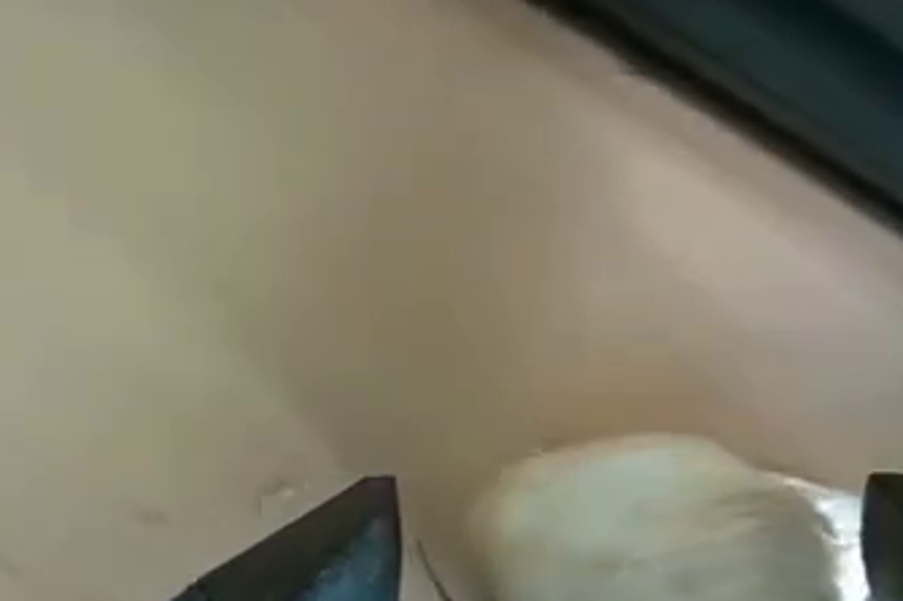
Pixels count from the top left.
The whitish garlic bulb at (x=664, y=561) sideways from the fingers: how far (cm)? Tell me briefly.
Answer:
From here, 0.3 cm right.
